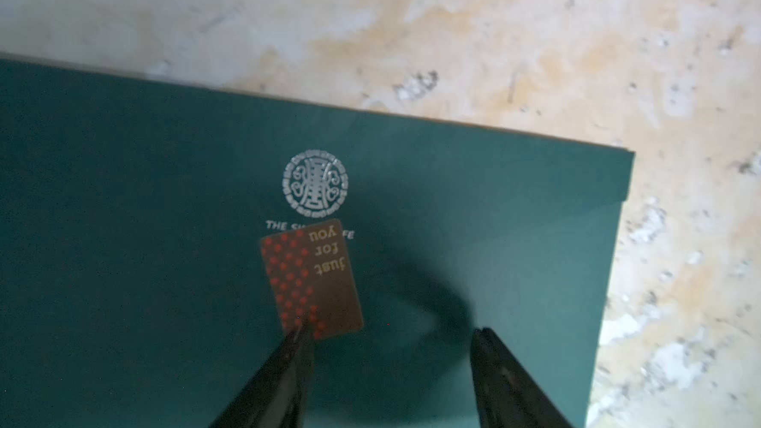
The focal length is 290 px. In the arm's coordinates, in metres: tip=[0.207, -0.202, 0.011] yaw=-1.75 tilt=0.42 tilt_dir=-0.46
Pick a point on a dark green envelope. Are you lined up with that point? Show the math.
Dark green envelope: at (141, 173)
Where the gripper would land: (398, 335)
Error right in the picture ≈ -0.078 m
Error up in the picture ≈ 0.053 m
Picture right, in the arm's axes = (cos(yaw), sin(yaw)) = (cos(-1.75), sin(-1.75)) = (-0.178, -0.984)
Picture up, in the arm's axes = (-sin(yaw), cos(yaw)) = (0.984, -0.178)
Move = error right · picture right + error up · picture up = -0.078 · (-0.178, -0.984) + 0.053 · (0.984, -0.178) = (0.066, 0.067) m
Target = tip + move = (0.207, -0.202) + (0.066, 0.067) = (0.273, -0.135) m
Distance to move = √(0.066² + 0.067²) = 0.094 m
Lined up (within 0.02 m)? 0.094 ≥ 0.02, so no
